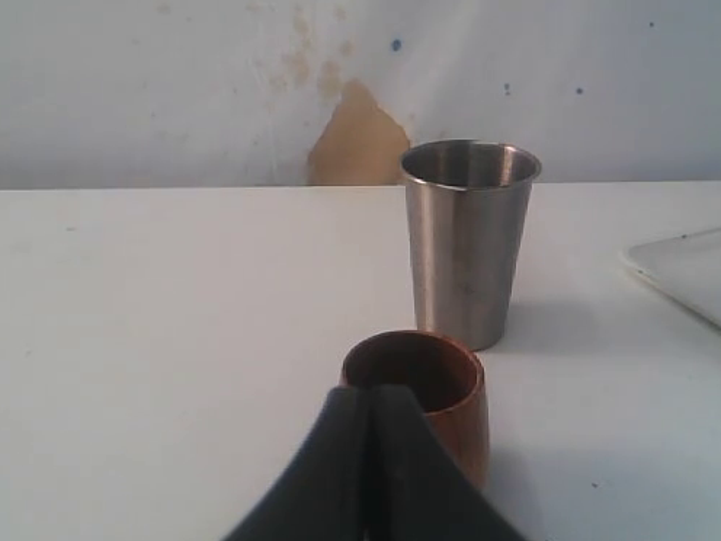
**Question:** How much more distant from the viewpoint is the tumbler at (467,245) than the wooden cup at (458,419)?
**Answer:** Something like 0.129 m.

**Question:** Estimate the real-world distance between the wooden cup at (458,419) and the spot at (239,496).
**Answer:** About 0.131 m apart.

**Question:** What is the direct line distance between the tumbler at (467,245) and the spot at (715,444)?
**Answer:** They're about 0.175 m apart.

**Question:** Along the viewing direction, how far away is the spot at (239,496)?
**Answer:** Around 0.372 m.

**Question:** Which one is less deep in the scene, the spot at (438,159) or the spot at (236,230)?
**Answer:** Pretty sure it's the spot at (438,159).

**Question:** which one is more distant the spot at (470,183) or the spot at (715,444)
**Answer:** My answer is the spot at (470,183).

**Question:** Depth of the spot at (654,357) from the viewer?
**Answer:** It's roughly 0.477 m from the lens.

